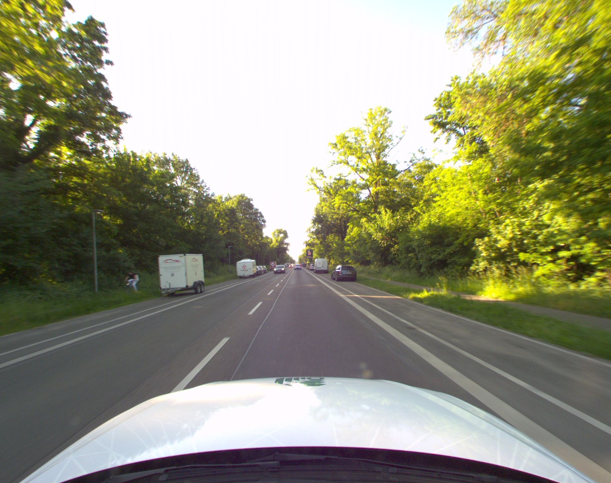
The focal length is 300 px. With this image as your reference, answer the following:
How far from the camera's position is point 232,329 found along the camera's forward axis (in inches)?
273

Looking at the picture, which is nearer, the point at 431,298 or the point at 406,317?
the point at 406,317

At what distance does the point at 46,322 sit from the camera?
30.6 feet

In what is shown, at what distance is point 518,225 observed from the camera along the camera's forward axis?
673 inches

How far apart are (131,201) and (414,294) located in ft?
91.5

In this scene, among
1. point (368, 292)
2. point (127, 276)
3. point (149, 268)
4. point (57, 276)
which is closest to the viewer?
point (368, 292)

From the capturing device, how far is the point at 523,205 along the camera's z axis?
57.0ft

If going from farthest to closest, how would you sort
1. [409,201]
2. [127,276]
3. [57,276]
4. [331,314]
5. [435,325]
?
[409,201] > [127,276] > [57,276] > [331,314] > [435,325]

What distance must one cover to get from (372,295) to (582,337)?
332 inches

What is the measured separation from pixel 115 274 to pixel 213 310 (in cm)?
1516

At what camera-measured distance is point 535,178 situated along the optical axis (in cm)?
1172

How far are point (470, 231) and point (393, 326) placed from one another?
1401cm

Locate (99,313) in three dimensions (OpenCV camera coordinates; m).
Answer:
(-7.86, 2.71, 11.10)

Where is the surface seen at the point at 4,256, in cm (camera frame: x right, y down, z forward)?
(-1433, 72, 1395)

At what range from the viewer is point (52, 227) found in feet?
47.8

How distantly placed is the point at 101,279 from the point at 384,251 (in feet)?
87.7

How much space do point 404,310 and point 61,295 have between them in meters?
17.3

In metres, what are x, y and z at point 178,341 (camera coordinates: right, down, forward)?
(-2.63, 2.05, 6.07)

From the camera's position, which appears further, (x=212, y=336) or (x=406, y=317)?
(x=406, y=317)

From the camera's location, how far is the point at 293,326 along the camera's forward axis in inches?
285

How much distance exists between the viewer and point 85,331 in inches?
302

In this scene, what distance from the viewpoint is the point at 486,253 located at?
640 inches

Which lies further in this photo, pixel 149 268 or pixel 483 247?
pixel 149 268
